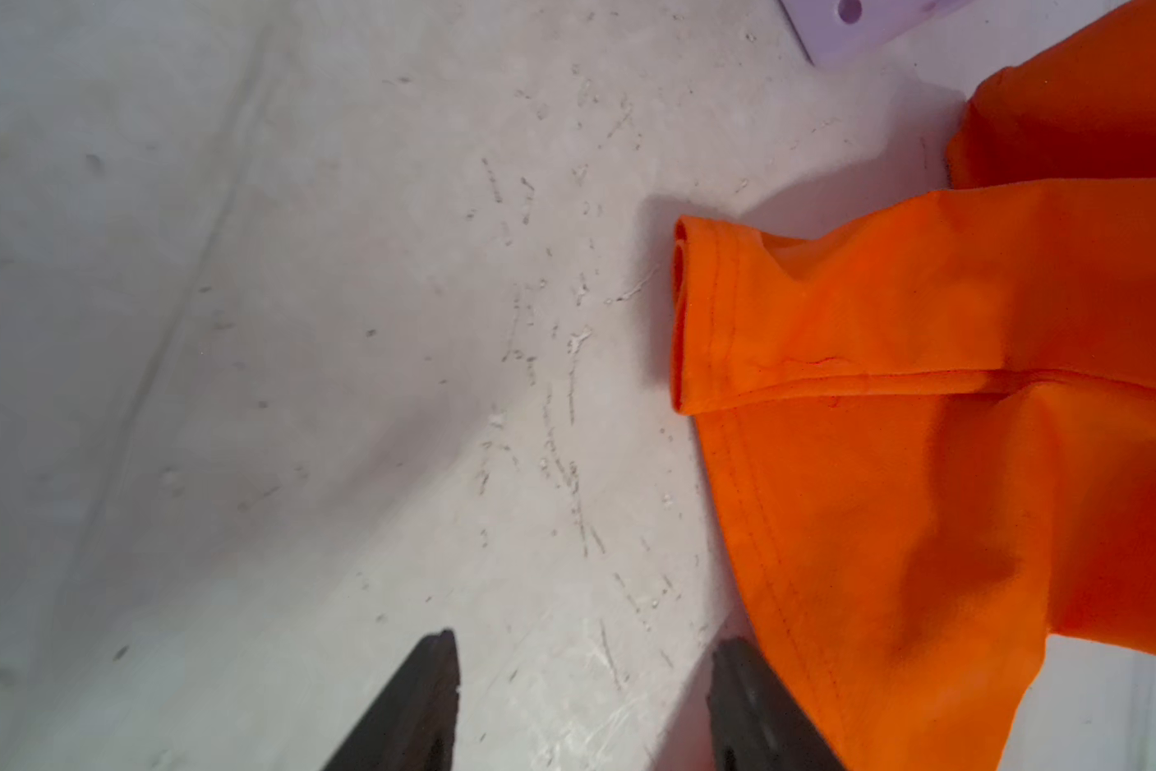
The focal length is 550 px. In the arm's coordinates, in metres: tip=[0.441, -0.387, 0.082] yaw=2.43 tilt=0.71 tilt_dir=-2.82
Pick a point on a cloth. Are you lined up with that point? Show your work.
Cloth: pixel (1041, 400)
Where the gripper would land if lowered straight down: (509, 587)
Error right in the image ≈ 0.171 m
Error up in the image ≈ 0.046 m
Image right, in the arm's axes = (cos(yaw), sin(yaw)) = (cos(2.43), sin(2.43)) = (-0.757, 0.653)
Image up, in the arm's axes = (-sin(yaw), cos(yaw)) = (-0.653, -0.757)
Move = error right × image right + error up × image up = 0.171 × (-0.757, 0.653) + 0.046 × (-0.653, -0.757) = (-0.159, 0.077) m
Goal = tip + move = (0.441, -0.387) + (-0.159, 0.077) = (0.282, -0.310) m
Distance to move = √((-0.159)² + 0.077²) = 0.177 m
Lined up (within 0.02 m)? 0.177 ≥ 0.02, so no
